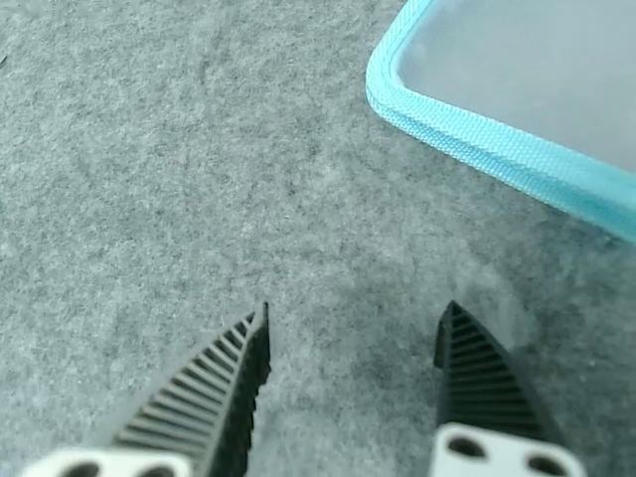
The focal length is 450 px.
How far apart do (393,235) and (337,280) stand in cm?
2.7

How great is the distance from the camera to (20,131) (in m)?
0.250

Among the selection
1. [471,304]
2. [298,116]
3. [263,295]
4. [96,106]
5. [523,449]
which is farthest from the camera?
[96,106]

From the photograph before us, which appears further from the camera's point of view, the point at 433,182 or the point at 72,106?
the point at 72,106

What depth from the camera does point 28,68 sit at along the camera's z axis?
0.267 meters

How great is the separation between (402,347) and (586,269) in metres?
0.065

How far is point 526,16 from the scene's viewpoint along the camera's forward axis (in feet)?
0.605

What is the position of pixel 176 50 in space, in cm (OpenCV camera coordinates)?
(-7.3, -10.0, 23.7)

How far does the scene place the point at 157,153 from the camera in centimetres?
21.6

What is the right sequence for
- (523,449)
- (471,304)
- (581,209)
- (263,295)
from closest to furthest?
(523,449), (581,209), (471,304), (263,295)

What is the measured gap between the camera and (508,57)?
180 mm

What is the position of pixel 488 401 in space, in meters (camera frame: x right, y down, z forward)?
(0.035, 0.033, 0.090)

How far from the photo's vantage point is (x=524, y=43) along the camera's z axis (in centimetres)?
18.0

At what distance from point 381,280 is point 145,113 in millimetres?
149

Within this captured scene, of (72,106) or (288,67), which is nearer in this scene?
(288,67)

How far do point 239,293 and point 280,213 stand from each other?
37 mm

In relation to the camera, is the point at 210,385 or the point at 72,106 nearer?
the point at 210,385

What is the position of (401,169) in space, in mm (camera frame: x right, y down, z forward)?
(34, -28, 177)

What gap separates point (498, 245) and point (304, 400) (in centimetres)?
8.7

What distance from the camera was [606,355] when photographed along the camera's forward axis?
13.7 centimetres

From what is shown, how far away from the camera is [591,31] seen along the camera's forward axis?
0.571 feet

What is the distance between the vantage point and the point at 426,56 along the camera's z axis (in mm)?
192

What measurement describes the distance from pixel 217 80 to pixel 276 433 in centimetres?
16.3
